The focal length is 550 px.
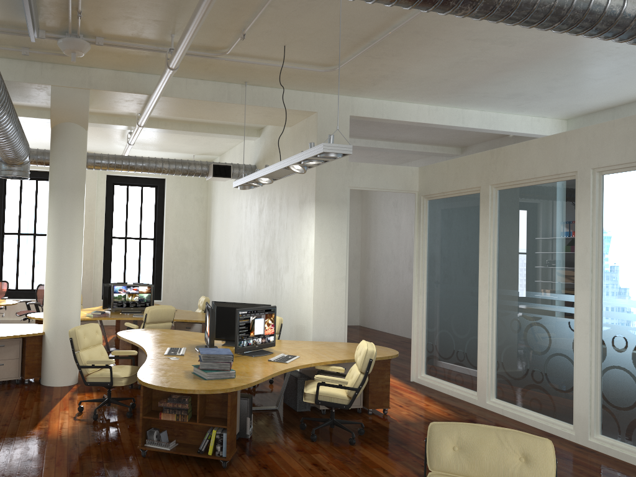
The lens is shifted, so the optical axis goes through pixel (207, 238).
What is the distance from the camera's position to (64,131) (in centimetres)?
779

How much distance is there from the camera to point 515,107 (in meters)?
8.87

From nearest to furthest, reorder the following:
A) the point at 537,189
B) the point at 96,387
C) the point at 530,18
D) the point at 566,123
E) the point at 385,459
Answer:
the point at 530,18, the point at 385,459, the point at 537,189, the point at 96,387, the point at 566,123

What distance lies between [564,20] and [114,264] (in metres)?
19.8

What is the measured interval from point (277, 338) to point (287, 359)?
212 cm

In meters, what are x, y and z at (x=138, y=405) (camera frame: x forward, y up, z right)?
(6.86, -2.08, -0.86)

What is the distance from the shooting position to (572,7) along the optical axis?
3.29 m

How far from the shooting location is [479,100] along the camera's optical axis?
28.1 feet

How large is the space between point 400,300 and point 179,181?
6571 millimetres

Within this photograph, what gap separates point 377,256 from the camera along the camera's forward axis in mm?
15302

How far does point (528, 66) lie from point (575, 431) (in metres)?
4.42

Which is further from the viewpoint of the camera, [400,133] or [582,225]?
[400,133]

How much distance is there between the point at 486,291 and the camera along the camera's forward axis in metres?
7.29

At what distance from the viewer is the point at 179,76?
310 inches

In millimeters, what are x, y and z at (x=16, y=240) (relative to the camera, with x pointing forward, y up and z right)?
(20189, -57, -7020)

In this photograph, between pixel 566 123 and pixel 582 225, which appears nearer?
pixel 582 225

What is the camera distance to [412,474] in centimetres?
489

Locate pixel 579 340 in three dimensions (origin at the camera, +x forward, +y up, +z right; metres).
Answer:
(5.93, -1.09, 4.01)

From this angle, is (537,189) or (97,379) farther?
(537,189)

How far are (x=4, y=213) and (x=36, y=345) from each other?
7.25m

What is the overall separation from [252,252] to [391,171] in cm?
346

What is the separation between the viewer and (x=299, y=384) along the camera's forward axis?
6.82 m

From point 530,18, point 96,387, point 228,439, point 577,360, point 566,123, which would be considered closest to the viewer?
point 530,18
